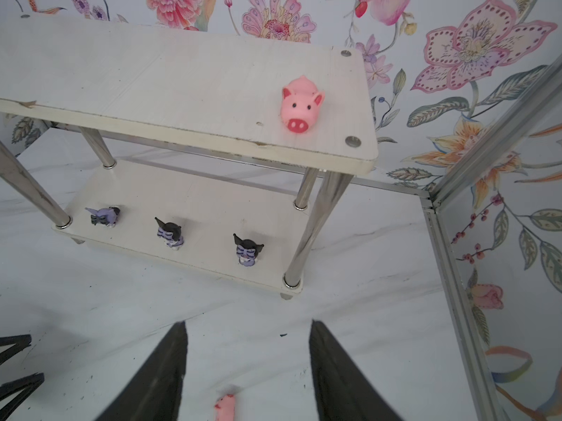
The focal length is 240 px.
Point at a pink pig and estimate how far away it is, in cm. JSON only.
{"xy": [302, 98], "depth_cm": 17.9}
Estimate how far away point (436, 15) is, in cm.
39.5
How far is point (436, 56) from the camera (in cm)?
43.6
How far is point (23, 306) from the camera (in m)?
0.443
